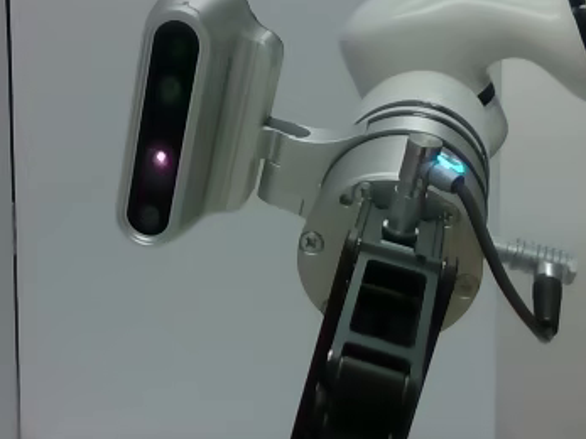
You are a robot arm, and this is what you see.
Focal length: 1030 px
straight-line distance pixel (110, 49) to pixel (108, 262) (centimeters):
19
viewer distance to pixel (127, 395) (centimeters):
90
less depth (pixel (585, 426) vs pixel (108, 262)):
pixel (108, 262)
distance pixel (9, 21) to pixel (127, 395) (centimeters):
35
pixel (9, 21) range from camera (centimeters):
89
